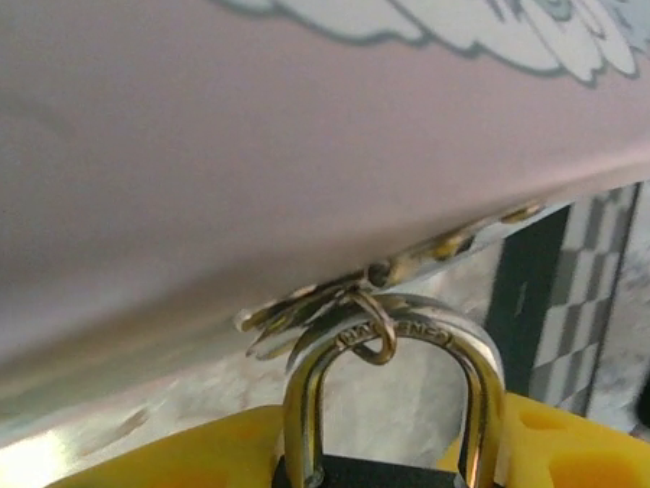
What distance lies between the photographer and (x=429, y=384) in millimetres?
346

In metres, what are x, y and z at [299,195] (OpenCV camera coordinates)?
(-0.002, -0.005, 0.053)

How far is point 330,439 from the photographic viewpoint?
278mm

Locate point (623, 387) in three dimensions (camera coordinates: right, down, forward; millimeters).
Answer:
(287, 138, 530)

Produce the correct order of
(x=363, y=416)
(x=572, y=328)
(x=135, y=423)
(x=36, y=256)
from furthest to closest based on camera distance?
(x=572, y=328), (x=363, y=416), (x=135, y=423), (x=36, y=256)

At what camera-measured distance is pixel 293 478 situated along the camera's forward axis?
0.234 ft

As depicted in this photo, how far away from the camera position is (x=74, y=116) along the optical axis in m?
0.045

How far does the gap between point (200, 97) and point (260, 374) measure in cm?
19.5

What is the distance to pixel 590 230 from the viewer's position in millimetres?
416

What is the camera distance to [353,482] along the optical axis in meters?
0.074

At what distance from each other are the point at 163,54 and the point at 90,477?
0.051 metres

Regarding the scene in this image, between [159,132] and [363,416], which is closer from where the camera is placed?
[159,132]

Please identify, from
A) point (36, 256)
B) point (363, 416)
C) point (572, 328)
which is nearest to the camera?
point (36, 256)

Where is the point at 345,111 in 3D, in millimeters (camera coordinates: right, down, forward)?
(2, -14, 58)

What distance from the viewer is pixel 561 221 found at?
0.371 m

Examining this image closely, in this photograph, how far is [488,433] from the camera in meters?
0.073

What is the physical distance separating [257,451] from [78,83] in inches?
1.98

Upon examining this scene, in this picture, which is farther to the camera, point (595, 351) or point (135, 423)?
point (595, 351)

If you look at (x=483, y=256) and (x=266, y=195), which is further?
(x=483, y=256)

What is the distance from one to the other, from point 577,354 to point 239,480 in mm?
461

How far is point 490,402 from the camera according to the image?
7.3 centimetres

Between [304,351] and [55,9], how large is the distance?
44 mm
